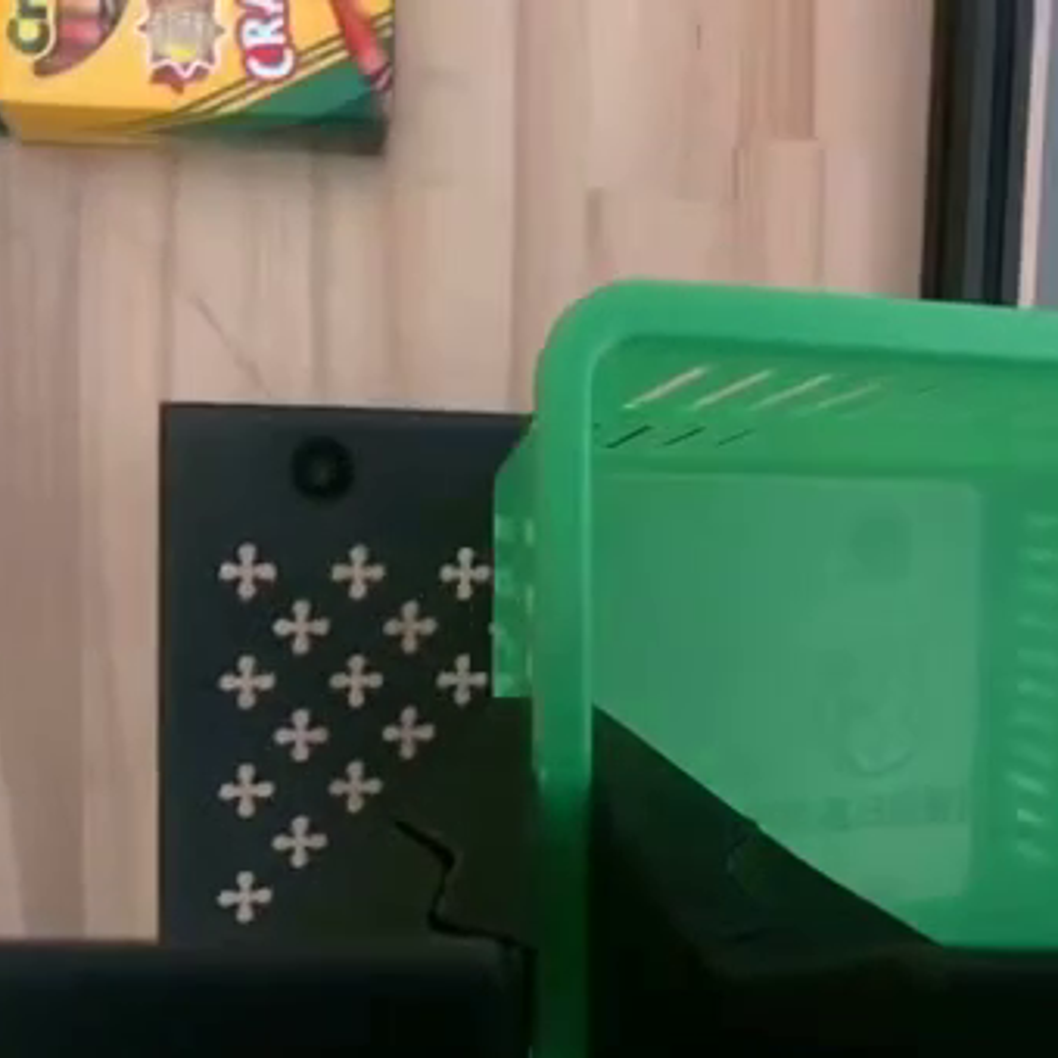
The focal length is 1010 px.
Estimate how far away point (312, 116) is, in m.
0.246
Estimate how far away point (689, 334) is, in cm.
8.6
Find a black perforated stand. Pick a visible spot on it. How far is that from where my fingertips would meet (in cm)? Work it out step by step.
Where the fingertips would meet: at (558, 737), depth: about 10.9 cm
Black perforated stand: at (306, 701), depth: about 14.6 cm
Forward = object depth - fingertip depth = 14.6 - 10.9 = 3.7 cm
Right of the fingertips: about -3.3 cm
Down from the fingertips: about 0.1 cm
Total distance = sqrt(forward^2 + right^2 + down^2) = sqrt(3.7^2 + (-3.3)^2 + 0.1^2) = 5.0 cm
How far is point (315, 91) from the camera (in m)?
0.245
